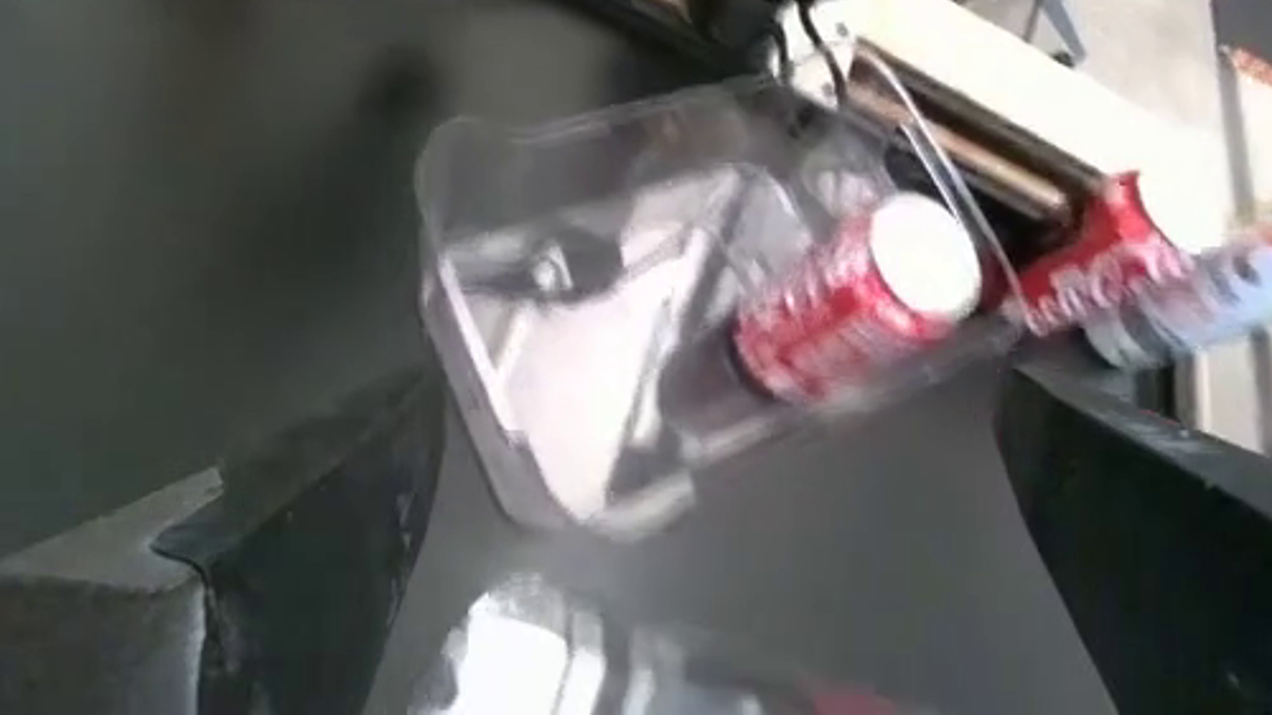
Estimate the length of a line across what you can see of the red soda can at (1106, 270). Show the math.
Real size ≈ 11.8 cm
Opposite edges: (1045, 335), (1181, 191)
Size in pixels = sqrt((1181 - 1045)^2 + (335 - 191)^2) = 198 px
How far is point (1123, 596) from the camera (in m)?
0.082
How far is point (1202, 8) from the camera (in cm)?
250.0
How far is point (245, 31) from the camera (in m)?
0.421
